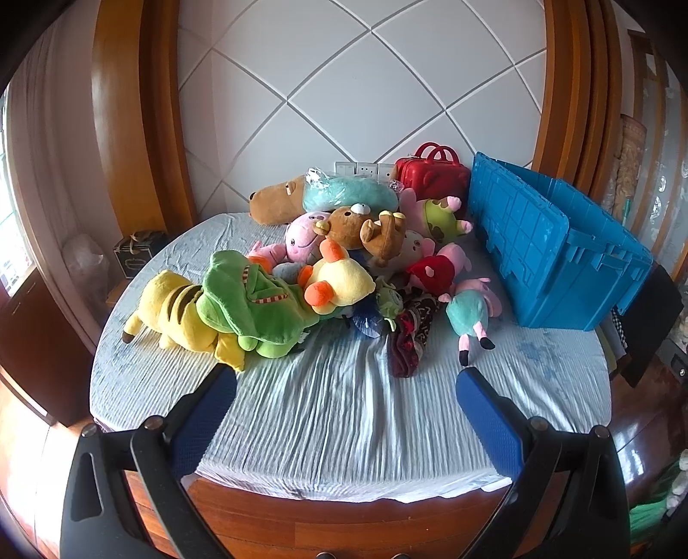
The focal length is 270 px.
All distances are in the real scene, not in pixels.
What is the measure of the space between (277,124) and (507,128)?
942mm

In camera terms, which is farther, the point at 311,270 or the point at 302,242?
the point at 302,242

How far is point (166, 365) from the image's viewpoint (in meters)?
0.453

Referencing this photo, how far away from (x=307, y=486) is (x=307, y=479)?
2.3cm

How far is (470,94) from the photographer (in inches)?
28.60

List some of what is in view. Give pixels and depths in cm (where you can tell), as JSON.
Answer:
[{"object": "curtain", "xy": [38, 142]}, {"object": "bed", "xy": [336, 413], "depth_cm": 41.1}, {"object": "white padded headboard wall", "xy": [361, 86], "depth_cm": 74.5}]

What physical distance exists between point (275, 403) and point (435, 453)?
0.283 m

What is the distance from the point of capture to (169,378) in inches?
16.98

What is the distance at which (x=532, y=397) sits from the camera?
0.406 meters

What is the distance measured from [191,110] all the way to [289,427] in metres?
1.144

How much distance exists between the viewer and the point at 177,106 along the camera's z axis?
2.236 ft

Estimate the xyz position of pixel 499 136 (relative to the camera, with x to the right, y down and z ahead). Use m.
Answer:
(0.654, -0.651, 0.822)

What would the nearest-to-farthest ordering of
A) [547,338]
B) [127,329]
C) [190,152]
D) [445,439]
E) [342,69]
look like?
[445,439] → [127,329] → [547,338] → [342,69] → [190,152]

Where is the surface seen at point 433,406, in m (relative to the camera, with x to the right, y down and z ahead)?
(0.159, 0.204, 0.415)

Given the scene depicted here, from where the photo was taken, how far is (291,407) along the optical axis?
1.360 ft

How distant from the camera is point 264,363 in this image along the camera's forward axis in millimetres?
480

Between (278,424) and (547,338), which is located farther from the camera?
(547,338)

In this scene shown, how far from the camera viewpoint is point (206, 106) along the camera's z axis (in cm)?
75.0
